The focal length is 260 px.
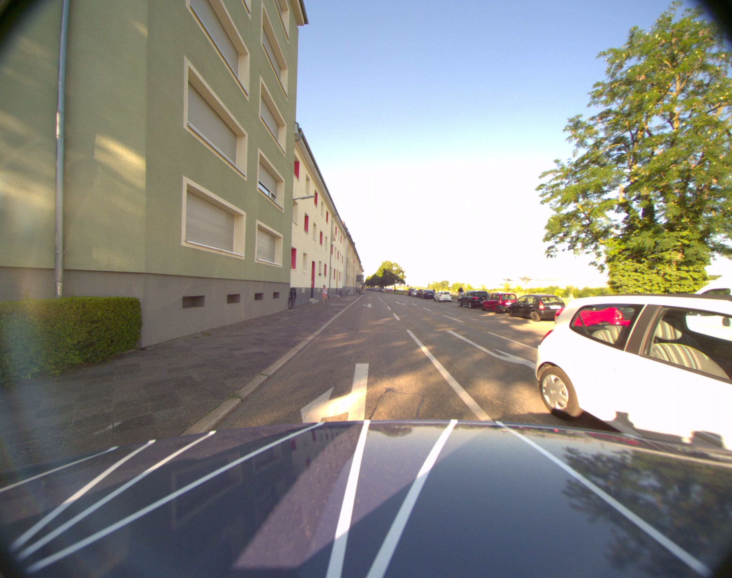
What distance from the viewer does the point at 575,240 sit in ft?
62.6

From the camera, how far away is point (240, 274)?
9.27m

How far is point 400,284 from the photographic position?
255ft

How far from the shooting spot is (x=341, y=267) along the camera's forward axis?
135ft

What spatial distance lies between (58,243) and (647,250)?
22589 mm

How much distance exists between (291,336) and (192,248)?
3832mm

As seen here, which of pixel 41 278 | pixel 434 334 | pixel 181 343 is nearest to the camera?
pixel 41 278

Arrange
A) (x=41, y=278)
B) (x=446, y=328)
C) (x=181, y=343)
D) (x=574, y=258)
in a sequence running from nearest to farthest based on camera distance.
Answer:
(x=41, y=278) → (x=181, y=343) → (x=446, y=328) → (x=574, y=258)

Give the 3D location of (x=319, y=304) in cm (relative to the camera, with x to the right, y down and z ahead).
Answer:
(-400, 105, 2129)

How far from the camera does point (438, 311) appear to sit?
19.4 m

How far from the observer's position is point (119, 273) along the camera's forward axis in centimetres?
508

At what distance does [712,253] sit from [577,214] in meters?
6.23

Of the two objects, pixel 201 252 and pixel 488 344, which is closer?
pixel 201 252

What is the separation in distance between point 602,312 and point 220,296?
9.01m

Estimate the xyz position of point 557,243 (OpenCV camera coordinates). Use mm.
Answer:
(12982, -3271, 17592)

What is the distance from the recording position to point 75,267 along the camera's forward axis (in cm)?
475

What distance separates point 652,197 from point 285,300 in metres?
19.1

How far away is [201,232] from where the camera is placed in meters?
7.65

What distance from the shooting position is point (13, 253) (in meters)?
4.35

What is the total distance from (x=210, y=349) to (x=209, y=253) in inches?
113

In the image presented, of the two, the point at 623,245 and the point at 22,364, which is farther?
the point at 623,245

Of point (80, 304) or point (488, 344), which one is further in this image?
point (488, 344)

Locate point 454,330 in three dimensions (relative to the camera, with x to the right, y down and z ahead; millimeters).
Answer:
(3436, 1524, 10169)
